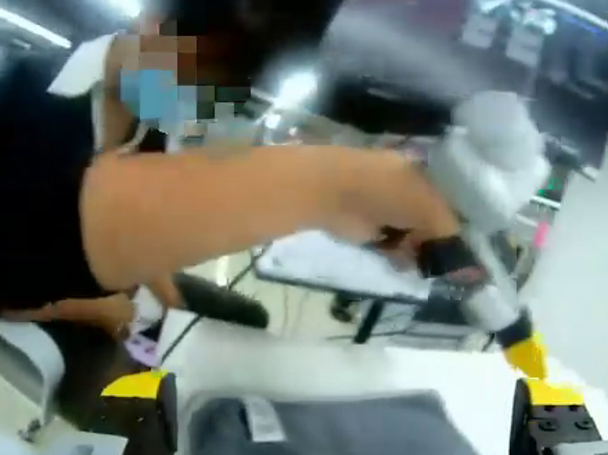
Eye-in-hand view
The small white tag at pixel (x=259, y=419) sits 25 cm from the camera.
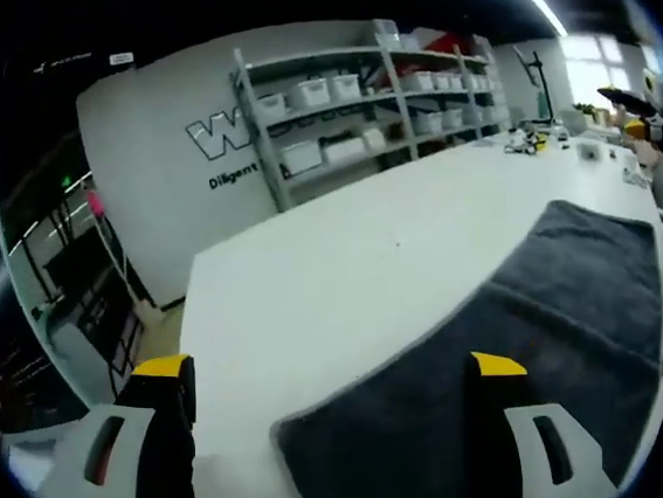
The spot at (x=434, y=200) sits 64 cm from the camera.
